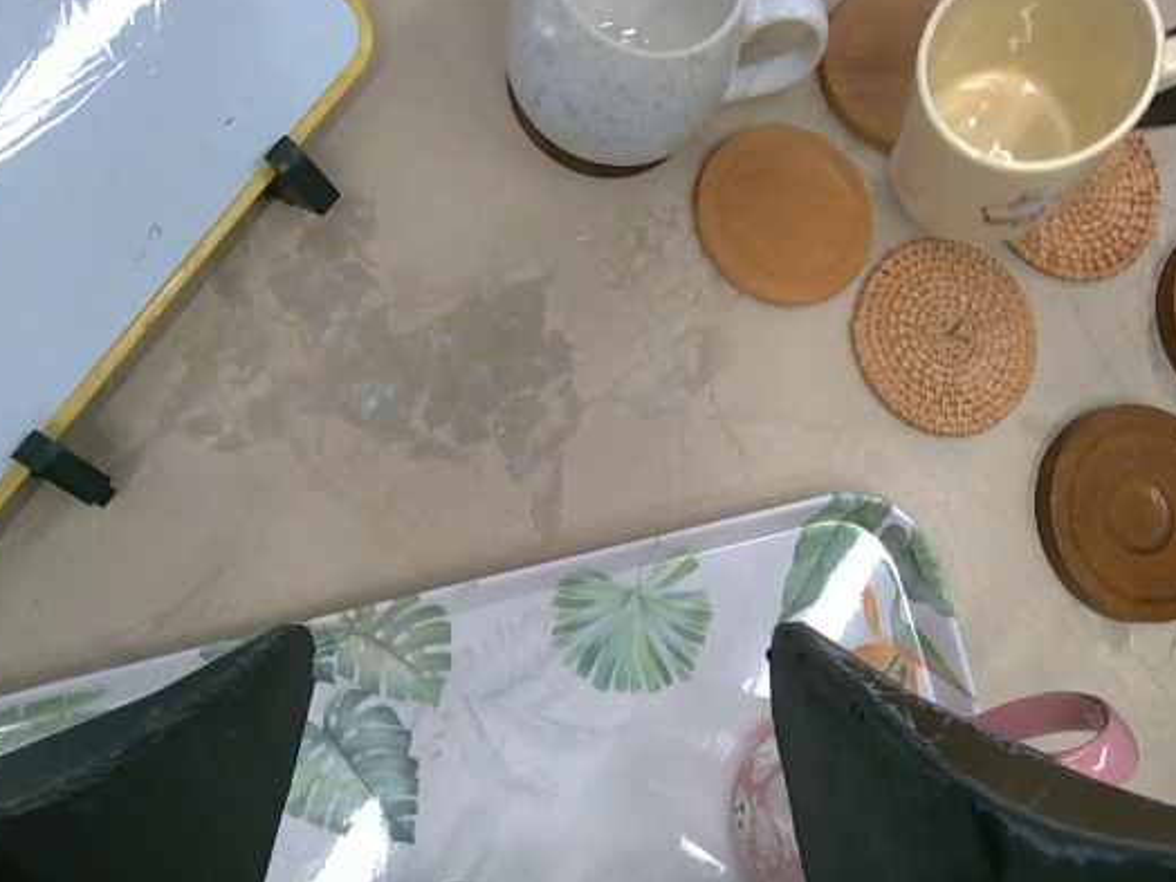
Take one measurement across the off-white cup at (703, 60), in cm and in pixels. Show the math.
Physical size ≈ 13.0 cm
Edge pixels: (510, 60), (815, 60)
Size in the image = 815 - 510 = 305 px
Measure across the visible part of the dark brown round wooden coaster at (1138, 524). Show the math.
Physical size ≈ 10.8 cm
Edge pixels: (1136, 405), (1136, 620)
Size in the image = 620 - 405 = 215 px
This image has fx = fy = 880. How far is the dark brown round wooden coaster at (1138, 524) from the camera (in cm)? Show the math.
Depth = focal length × physical size / size in the image = 880 × 10.8 / 215 = 44.2 cm
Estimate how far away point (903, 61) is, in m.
0.441
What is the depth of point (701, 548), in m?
0.387
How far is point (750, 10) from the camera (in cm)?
34.2
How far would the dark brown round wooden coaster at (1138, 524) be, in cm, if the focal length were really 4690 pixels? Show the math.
Depth = focal length × physical size / size in the image = 4690 × 10.8 / 215 = 235.6 cm
